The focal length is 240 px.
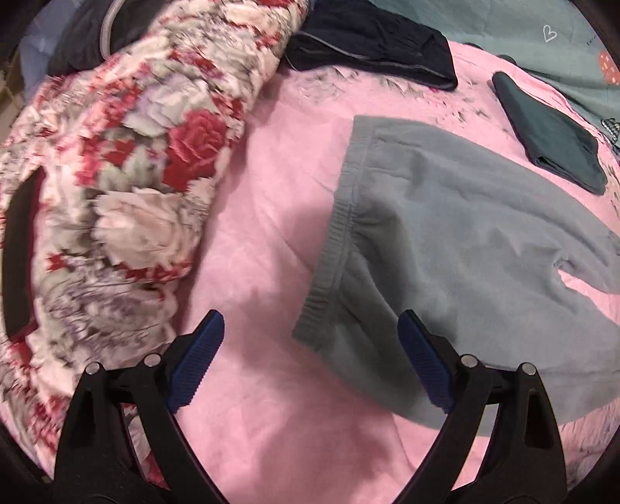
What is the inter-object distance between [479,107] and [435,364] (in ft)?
1.153

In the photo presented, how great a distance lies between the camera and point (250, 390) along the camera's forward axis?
0.457 ft

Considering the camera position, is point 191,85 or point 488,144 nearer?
point 191,85

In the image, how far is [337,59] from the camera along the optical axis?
25.7cm

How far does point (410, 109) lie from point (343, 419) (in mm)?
310

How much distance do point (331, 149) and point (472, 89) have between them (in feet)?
0.936

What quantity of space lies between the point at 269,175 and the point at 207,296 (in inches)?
4.62

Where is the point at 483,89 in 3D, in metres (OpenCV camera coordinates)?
(0.287, -0.260, 0.248)

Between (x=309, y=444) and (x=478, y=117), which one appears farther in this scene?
(x=478, y=117)

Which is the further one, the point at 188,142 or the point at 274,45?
the point at 274,45

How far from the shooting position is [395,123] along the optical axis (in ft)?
0.688

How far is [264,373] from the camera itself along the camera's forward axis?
0.145 meters

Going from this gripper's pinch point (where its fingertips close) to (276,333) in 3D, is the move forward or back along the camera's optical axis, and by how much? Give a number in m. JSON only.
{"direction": "forward", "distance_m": 0.025}

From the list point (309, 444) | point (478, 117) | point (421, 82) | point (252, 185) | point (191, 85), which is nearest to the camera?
point (309, 444)

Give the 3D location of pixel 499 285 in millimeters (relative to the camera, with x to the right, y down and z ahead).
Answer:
(146, 30, 139)

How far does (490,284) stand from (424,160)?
0.407 feet

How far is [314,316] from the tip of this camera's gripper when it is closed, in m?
0.025

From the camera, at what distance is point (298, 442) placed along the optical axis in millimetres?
120

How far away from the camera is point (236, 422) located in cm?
12.9

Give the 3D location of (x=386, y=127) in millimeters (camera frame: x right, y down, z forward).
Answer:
(75, -117, 206)

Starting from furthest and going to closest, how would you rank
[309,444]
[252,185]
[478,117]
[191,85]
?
[478,117] > [252,185] > [191,85] > [309,444]

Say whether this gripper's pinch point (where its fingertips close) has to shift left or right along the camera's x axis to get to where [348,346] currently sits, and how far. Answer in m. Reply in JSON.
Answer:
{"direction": "right", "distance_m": 0.025}

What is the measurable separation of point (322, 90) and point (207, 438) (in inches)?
14.69

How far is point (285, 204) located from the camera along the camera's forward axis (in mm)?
191

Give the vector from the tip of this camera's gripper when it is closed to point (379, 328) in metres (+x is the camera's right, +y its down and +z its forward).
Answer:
(0.045, 0.017, 0.009)

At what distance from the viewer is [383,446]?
0.113 m

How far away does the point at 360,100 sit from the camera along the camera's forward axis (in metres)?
0.238
